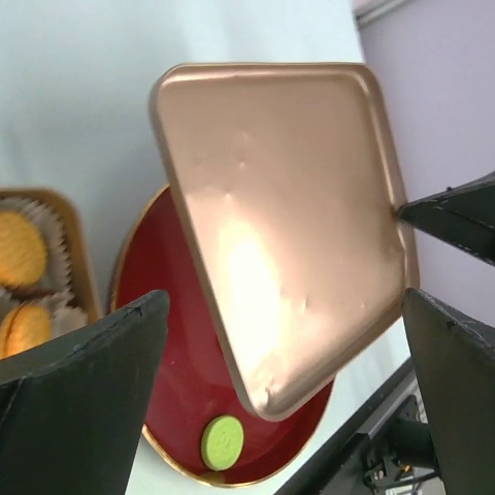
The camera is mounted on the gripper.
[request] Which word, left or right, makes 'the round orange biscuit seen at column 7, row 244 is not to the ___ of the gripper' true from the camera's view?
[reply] right
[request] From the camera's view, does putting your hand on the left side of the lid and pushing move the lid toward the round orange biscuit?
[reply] no
